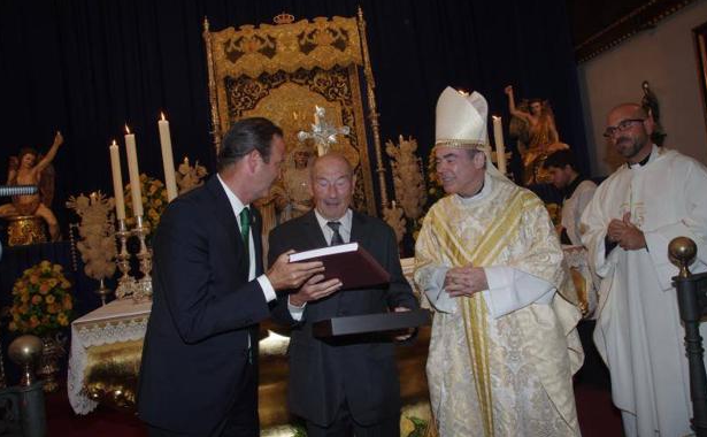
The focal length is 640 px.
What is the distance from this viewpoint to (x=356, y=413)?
2675 mm

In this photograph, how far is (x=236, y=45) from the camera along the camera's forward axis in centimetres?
684

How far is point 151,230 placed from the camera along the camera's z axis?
4447mm

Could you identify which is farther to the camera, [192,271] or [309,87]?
[309,87]

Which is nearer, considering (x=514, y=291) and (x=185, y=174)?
(x=514, y=291)

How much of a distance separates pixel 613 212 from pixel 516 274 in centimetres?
147

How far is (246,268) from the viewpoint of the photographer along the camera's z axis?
7.67ft

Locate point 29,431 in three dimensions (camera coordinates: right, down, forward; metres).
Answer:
(-0.78, 0.51, 1.53)

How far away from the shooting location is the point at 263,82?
7179mm

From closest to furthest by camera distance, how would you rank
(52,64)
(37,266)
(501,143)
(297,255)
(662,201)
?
(297,255) < (662,201) < (501,143) < (37,266) < (52,64)

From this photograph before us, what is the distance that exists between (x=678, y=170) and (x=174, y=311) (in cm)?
277

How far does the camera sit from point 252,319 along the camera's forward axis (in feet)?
6.78

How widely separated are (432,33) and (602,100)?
269 cm

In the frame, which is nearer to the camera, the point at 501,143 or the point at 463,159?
the point at 463,159

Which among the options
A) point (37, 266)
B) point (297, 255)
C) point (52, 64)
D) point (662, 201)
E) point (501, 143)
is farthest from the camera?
point (52, 64)

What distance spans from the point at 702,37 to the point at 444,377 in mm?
5917

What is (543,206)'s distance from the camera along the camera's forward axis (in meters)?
2.74

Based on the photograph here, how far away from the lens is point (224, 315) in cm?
204

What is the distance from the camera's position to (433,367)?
110 inches

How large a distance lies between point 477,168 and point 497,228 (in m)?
0.28

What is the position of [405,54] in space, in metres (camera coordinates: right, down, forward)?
(0.78, -2.47, 9.59)

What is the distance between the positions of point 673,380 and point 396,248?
1.75 m

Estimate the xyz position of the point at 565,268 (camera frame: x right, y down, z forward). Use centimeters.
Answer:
(89, 21, 269)
